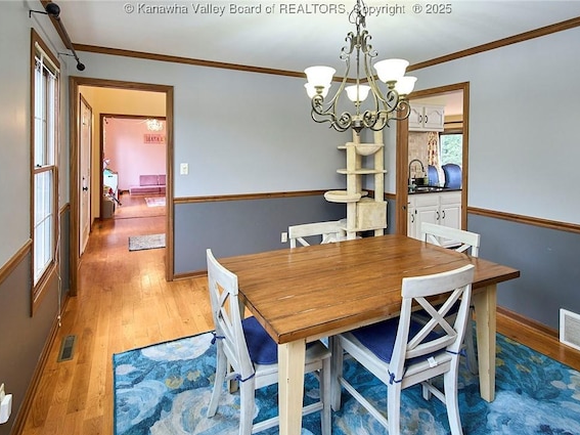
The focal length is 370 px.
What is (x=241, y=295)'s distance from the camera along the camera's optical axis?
169cm

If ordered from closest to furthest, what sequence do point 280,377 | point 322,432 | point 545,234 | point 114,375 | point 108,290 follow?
point 280,377 → point 322,432 → point 114,375 → point 545,234 → point 108,290

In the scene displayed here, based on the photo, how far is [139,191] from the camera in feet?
39.7

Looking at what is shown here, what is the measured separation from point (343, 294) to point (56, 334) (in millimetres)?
2304

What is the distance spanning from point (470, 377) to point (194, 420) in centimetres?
162

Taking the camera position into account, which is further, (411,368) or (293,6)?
(293,6)

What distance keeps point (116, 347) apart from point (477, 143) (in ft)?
11.2

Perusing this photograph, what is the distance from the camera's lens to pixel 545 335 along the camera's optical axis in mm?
2886

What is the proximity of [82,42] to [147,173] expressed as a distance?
952 cm

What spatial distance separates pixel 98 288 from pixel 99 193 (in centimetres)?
434

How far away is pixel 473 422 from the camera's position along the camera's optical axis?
1890mm

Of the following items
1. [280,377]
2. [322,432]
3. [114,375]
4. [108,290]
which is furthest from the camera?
[108,290]

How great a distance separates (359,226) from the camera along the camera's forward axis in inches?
168

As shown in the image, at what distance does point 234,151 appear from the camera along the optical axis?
163 inches

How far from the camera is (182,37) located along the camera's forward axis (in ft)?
10.2

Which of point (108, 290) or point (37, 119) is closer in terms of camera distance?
point (37, 119)

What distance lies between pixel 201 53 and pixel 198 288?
2298 millimetres

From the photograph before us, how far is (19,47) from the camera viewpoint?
1.85 m

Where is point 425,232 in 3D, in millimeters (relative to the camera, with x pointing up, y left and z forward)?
(-113, -992, 2761)

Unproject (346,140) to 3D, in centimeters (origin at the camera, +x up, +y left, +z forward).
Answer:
(100, -73, 487)

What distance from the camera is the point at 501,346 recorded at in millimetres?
2666

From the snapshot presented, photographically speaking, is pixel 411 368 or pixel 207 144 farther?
pixel 207 144

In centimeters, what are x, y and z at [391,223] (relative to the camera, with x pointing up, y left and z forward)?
(-7, -120, 445)
